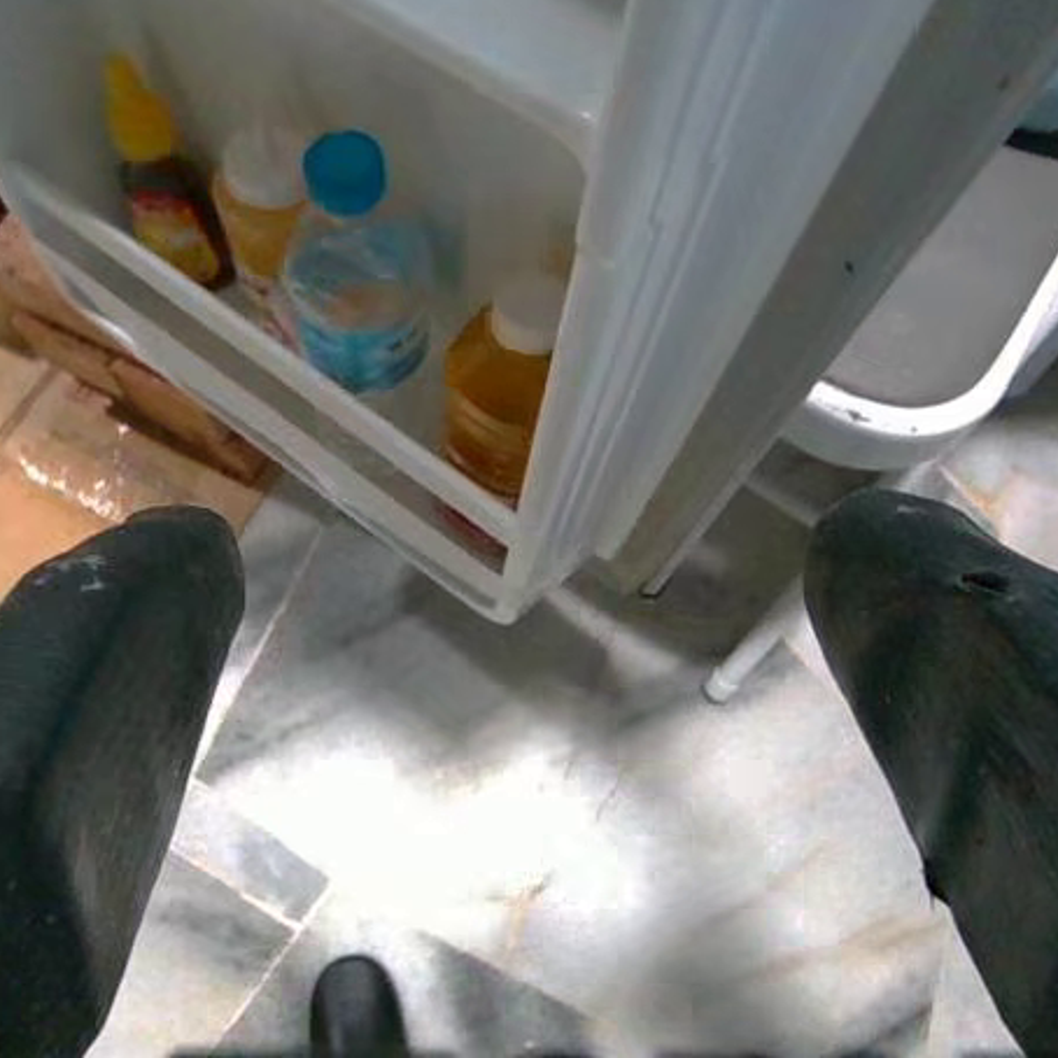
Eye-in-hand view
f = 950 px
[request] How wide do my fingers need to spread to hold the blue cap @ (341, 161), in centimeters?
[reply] 3.1
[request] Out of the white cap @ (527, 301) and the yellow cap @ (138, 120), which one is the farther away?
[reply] yellow cap
